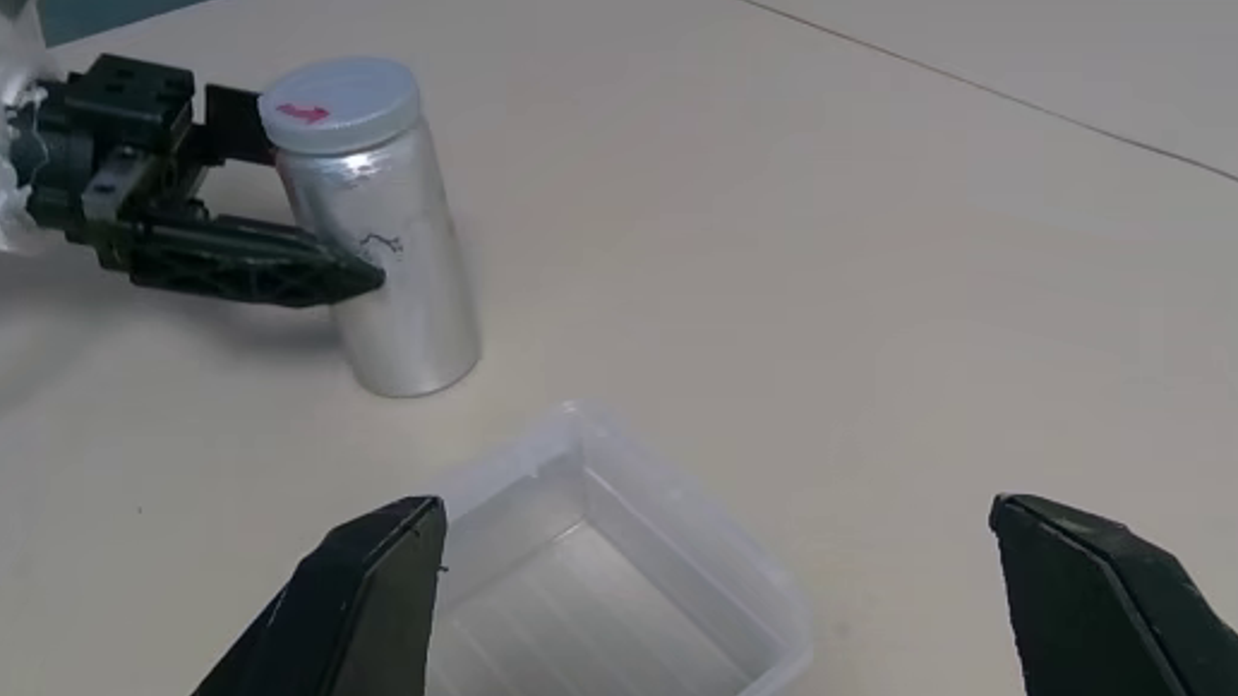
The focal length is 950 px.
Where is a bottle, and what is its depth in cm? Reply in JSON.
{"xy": [341, 121], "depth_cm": 31.2}
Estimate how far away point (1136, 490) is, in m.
0.322
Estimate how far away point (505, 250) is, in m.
0.454
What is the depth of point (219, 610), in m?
0.311
